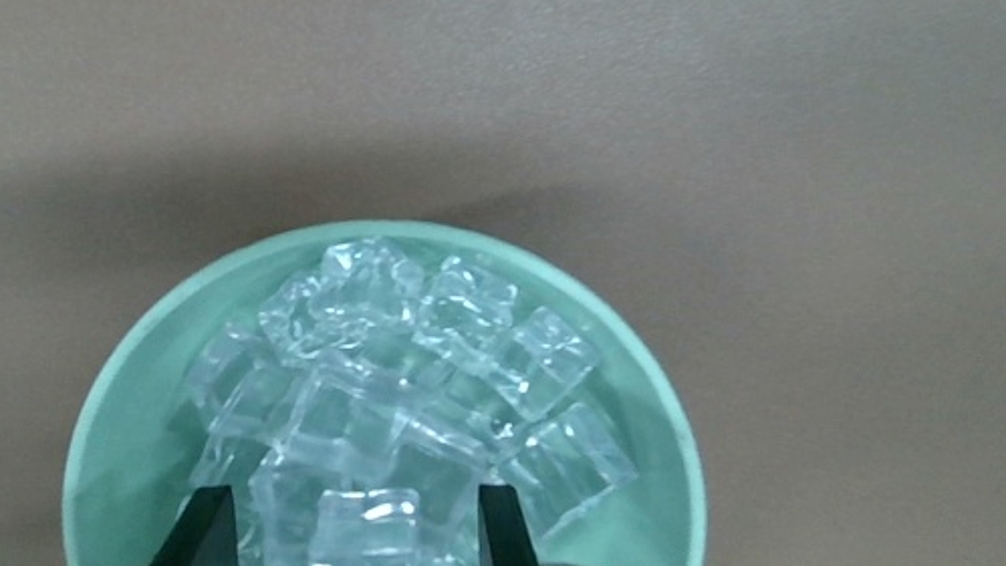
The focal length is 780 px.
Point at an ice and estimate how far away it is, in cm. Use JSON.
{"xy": [569, 464], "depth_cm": 18.6}
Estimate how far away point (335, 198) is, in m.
0.207
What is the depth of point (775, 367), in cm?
21.0
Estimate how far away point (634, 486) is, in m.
0.178
